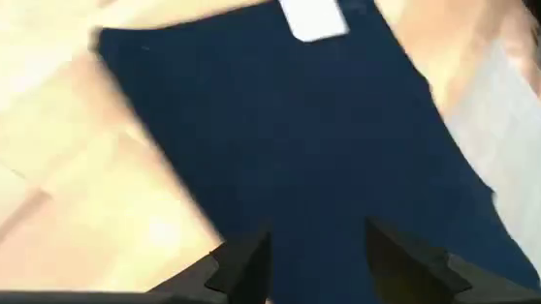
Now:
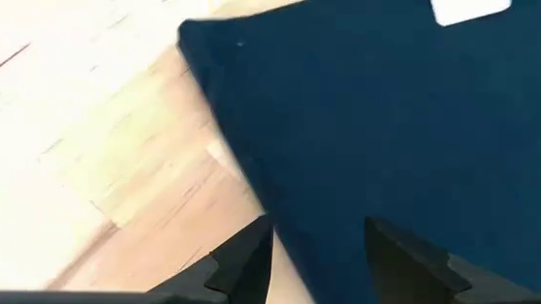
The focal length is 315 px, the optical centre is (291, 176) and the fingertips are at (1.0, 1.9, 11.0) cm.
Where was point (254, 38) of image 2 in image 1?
[160, 46]
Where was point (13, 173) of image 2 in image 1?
out of view
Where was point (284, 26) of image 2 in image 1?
[183, 38]
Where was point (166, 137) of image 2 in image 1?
[86, 121]
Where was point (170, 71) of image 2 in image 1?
[86, 68]
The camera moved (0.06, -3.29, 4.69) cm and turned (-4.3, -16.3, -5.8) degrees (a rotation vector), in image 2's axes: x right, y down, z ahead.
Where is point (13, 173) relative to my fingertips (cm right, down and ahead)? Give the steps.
In image 1: out of view, so can't triangulate
Depth ≈ 11.8 cm
Right of the camera ≈ -10.6 cm
Down from the camera ≈ -0.1 cm
Offset = (right, down, depth) - fingertips = (-10.6, -0.1, 11.8) - (1.0, 1.9, 11.0) = (-11.6, -2.0, 0.8) cm
Between the fingers? no
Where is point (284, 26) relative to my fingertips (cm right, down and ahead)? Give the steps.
In image 1: (183, 38)
Lens distortion: small, but the parallax is too slight for a reliable depth
Depth ≈ 14.9 cm
Right of the camera = (x - centre x) · depth / focal length = (284 - 291) · 14.9 / 315 = -0.3 cm
Down from the camera = (y - centre y) · depth / focal length = (26 - 176) · 14.9 / 315 = -7.1 cm
Offset = (right, down, depth) - fingertips = (-0.3, -7.1, 14.9) - (1.0, 1.9, 11.0) = (-1.3, -9.0, 3.9) cm
Between the fingers? no
